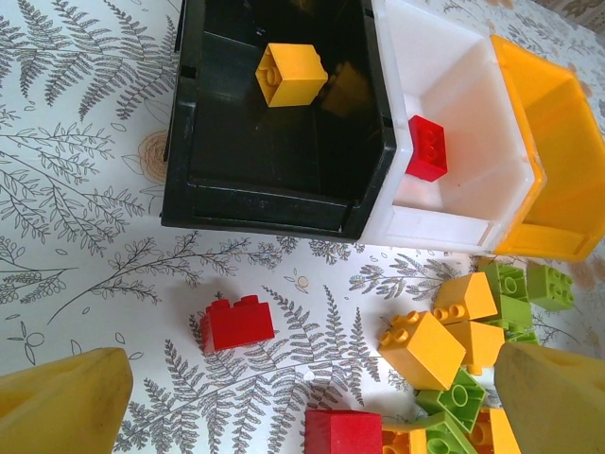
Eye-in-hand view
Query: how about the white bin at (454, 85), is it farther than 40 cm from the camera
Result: no
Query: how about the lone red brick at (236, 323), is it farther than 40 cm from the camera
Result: no
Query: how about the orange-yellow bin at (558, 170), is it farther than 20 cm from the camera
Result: yes
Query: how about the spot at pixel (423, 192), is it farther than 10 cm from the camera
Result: yes
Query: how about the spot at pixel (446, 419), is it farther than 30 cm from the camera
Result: no
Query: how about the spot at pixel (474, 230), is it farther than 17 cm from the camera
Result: yes
